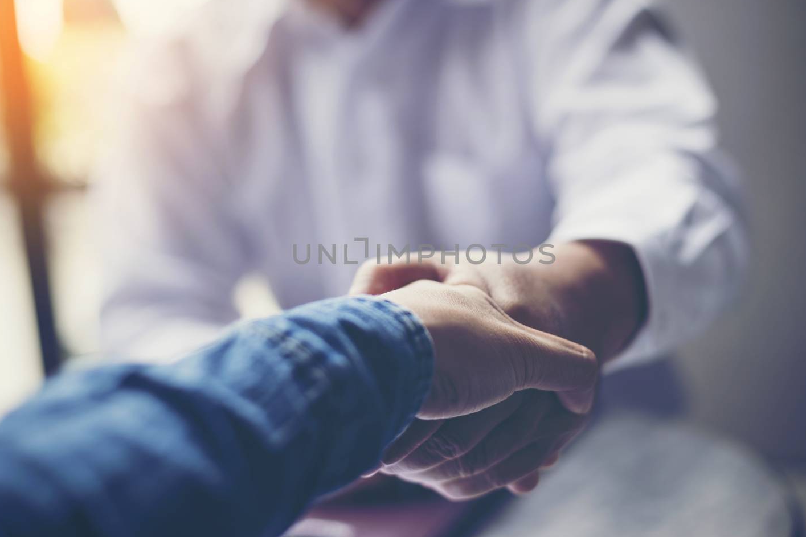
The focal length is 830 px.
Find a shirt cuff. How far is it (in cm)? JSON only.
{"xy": [415, 356], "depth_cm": 46.4}
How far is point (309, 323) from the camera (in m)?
0.44
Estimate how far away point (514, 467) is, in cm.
56.8
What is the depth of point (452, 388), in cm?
48.5
